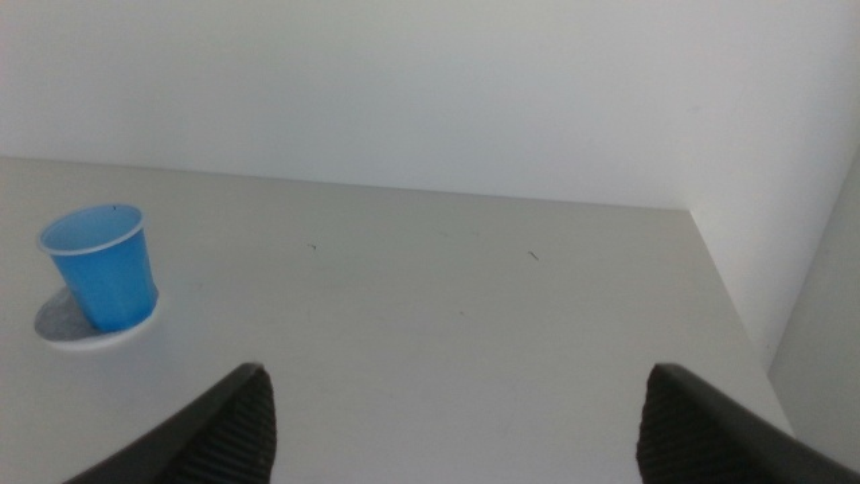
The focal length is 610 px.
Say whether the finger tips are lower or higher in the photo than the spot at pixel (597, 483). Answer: higher
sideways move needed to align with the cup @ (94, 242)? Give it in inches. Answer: left: 10.1 in
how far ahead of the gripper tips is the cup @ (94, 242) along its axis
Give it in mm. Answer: 323 mm
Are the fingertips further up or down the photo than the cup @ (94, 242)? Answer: down
